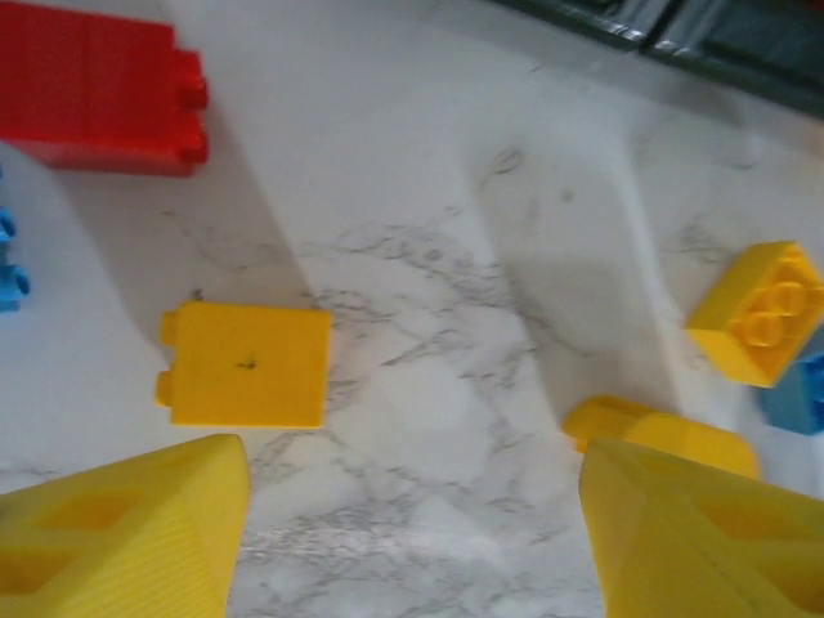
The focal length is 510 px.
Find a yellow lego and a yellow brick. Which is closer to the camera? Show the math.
Yellow lego: pixel (250, 363), depth ≈ 13.0 cm
Yellow brick: pixel (762, 309), depth ≈ 19.0 cm
Depths: 13.0 < 19.0
Answer: yellow lego
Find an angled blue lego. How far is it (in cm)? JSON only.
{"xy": [793, 404], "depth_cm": 19.8}
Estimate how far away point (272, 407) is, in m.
0.13
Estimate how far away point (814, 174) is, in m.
0.22
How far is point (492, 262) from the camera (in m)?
0.18
